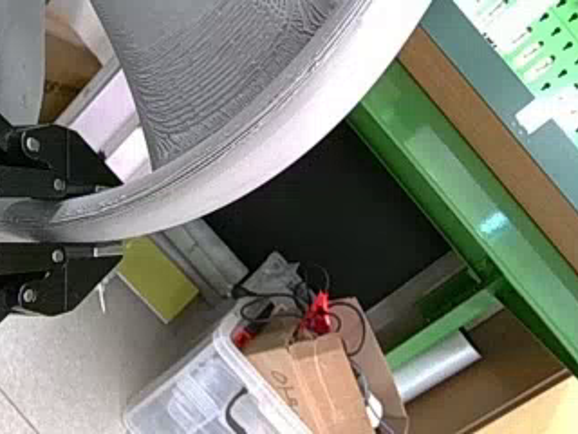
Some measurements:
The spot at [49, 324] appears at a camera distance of 78 cm.
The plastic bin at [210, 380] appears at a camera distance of 71 cm.
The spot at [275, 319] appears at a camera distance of 85 cm.
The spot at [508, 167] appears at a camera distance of 38 cm.
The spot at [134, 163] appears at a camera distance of 92 cm.
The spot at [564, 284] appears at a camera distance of 44 cm.
